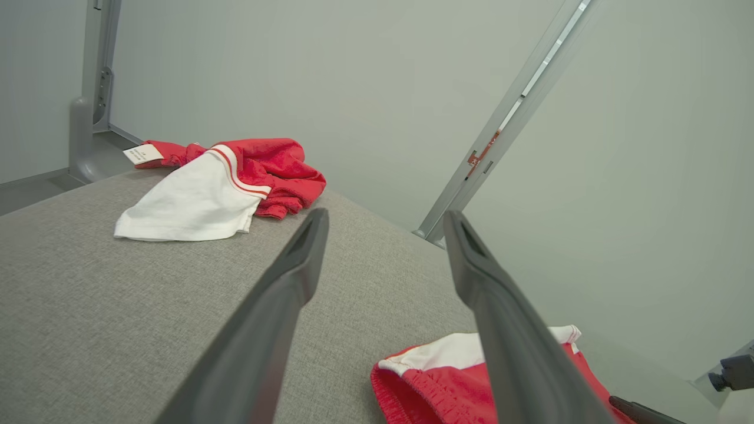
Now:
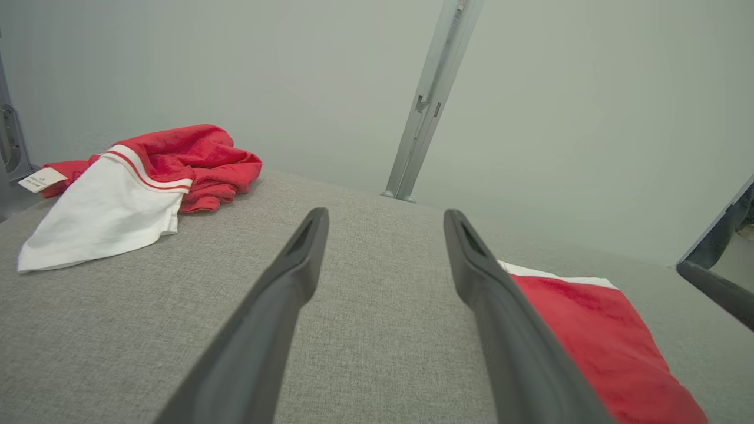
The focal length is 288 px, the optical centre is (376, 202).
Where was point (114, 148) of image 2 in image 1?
[218, 147]
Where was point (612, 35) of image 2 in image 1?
[676, 138]
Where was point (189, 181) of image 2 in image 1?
[269, 189]
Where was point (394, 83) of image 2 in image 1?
[454, 134]
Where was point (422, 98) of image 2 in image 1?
[476, 153]
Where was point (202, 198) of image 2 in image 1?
[274, 205]
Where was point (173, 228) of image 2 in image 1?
[246, 228]
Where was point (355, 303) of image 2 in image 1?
[393, 343]
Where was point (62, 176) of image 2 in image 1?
[160, 155]
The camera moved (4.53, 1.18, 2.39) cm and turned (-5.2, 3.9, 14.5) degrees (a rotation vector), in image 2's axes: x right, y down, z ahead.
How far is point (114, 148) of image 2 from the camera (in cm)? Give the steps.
Same point in image 1: (218, 147)
Lens distortion: too large to triangulate
Depth ≈ 25.3 cm
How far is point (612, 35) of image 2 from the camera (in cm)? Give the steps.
Same point in image 1: (676, 138)
Lens distortion: too large to triangulate
Depth ≈ 62.0 cm
